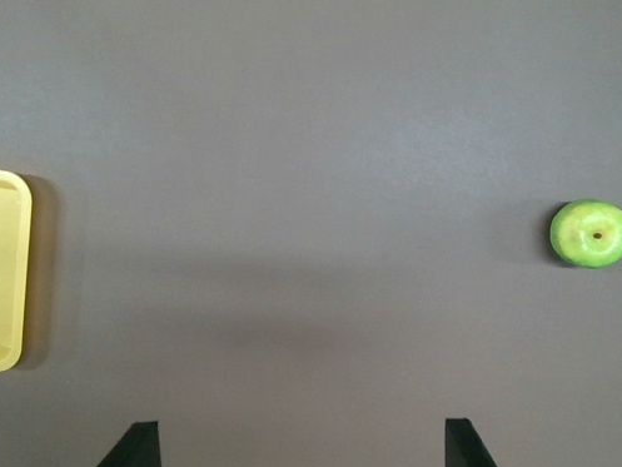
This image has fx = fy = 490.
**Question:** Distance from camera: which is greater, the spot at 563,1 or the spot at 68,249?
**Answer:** The spot at 68,249.

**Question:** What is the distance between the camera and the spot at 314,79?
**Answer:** 0.602 meters.

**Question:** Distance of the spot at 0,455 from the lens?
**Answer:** 0.687 meters.

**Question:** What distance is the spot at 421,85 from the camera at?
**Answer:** 0.587 meters.

